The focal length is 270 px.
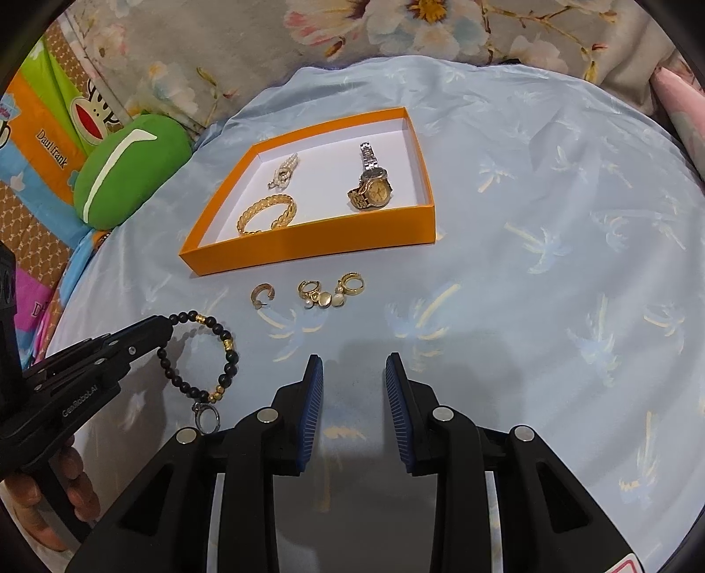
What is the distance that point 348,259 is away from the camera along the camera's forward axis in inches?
7.22

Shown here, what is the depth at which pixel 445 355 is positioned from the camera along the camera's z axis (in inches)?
5.12

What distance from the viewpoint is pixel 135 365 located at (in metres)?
0.184

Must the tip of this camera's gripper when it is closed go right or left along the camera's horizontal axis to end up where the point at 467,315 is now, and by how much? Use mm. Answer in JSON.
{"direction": "right", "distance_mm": 60}

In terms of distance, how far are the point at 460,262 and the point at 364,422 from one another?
0.108 metres

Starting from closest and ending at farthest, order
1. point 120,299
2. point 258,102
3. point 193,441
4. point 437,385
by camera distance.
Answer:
point 193,441 → point 437,385 → point 120,299 → point 258,102

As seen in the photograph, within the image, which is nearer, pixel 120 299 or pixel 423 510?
pixel 423 510

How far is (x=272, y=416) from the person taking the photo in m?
0.077

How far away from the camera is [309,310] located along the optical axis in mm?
168

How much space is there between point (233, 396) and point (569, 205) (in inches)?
10.90

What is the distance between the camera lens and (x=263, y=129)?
411 mm

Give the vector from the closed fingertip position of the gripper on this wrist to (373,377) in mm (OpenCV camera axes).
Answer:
(9, 4, 5)

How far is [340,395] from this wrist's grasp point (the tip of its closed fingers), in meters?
0.016

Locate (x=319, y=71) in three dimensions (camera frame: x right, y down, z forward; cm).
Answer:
(-6.4, -41.6, 37.5)

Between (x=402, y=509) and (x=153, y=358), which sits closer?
(x=402, y=509)

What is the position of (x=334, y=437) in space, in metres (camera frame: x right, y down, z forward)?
(-0.010, 0.069, 0.120)

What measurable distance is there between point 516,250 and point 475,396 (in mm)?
98

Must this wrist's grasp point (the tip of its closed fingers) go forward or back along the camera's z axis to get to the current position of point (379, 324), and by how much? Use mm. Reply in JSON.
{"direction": "forward", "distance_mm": 21}

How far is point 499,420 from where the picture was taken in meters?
0.104

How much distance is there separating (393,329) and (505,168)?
0.187 m

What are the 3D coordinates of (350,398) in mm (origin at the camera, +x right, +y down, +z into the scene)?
(-2, 51, 131)

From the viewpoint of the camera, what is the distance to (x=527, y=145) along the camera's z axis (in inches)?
8.45

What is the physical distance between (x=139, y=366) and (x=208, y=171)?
1.125 feet

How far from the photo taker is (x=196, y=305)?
0.661 ft

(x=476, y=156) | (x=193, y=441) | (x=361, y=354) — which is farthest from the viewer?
(x=476, y=156)

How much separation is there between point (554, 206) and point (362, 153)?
19.3 centimetres

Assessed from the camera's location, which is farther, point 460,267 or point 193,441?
point 460,267
